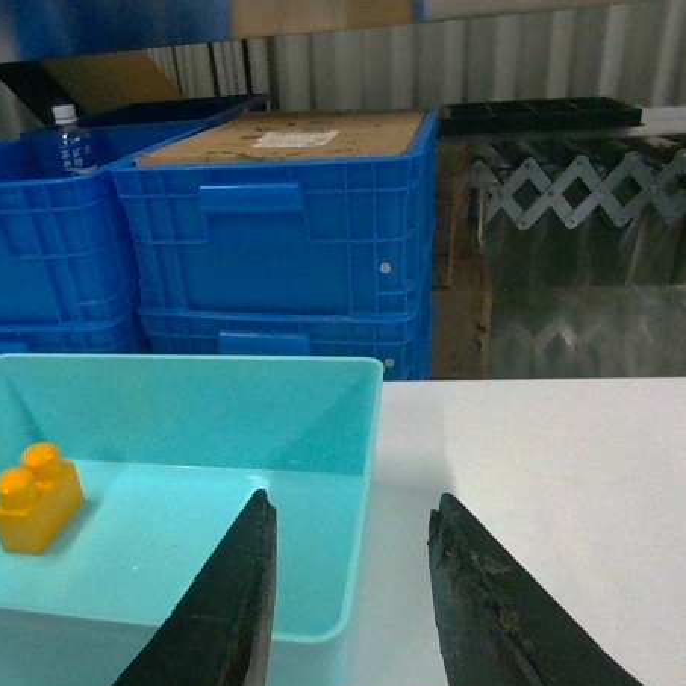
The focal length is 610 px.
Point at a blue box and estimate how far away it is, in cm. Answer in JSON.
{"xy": [324, 235], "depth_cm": 59.0}
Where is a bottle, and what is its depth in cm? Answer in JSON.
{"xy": [76, 150], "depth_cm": 89.2}
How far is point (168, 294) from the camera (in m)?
0.66
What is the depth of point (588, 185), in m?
1.21
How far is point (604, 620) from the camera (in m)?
0.34
